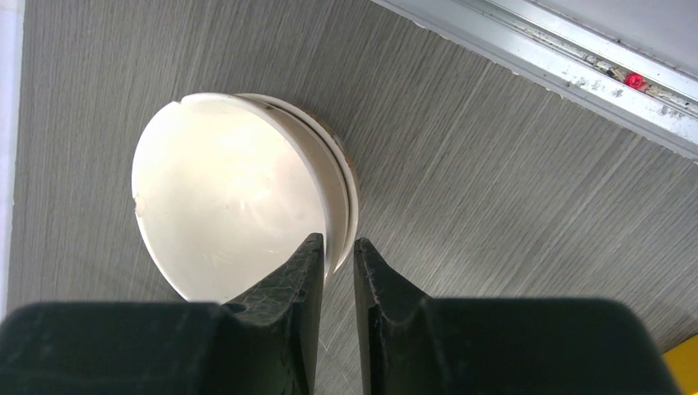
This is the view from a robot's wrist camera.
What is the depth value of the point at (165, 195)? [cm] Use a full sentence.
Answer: The point at (165, 195) is at a depth of 18.1cm.
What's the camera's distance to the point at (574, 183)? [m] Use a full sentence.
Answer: Looking through the camera, the point at (574, 183) is about 0.207m away.
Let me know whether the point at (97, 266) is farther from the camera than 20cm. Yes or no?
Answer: Yes
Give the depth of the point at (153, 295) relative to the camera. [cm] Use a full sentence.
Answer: The point at (153, 295) lies at roughly 32.4cm from the camera.
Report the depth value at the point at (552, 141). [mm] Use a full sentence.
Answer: Seen from the camera, the point at (552, 141) lies at a depth of 203mm.
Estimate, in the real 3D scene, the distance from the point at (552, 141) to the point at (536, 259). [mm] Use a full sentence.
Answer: Going straight from the point at (552, 141) to the point at (536, 259) covers 75mm.
